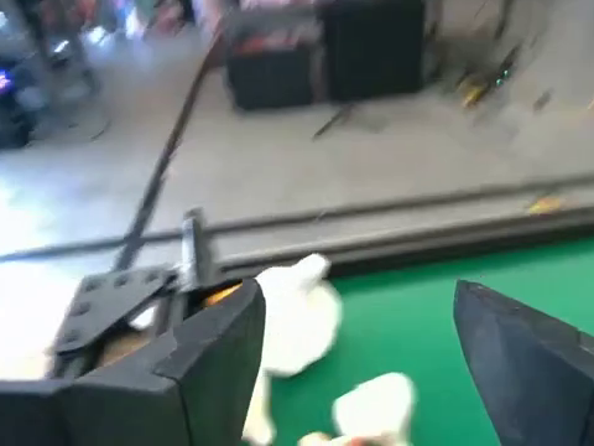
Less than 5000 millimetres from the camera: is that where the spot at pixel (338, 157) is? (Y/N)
Y.
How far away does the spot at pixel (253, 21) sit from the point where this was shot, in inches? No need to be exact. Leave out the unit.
98
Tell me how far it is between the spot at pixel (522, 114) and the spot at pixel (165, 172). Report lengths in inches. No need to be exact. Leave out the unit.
78
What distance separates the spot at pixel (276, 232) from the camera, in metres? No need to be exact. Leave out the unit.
1.67
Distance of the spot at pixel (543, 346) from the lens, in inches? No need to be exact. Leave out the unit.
3
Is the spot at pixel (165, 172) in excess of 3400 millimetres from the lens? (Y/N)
N.
